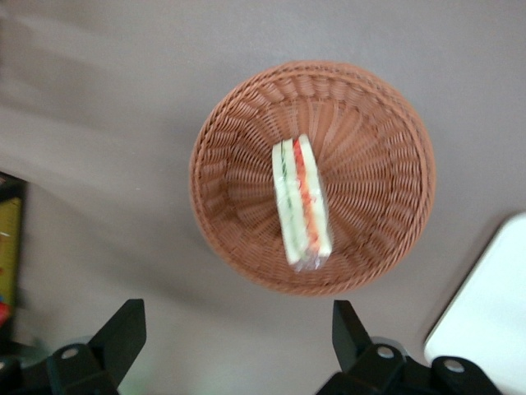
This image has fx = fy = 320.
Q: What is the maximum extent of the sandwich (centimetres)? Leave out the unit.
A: 16
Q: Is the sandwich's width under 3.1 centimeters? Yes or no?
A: No.
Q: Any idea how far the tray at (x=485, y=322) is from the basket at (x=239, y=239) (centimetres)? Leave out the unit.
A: 39
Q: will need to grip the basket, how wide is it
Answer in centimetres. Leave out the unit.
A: 29
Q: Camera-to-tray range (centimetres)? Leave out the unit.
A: 47
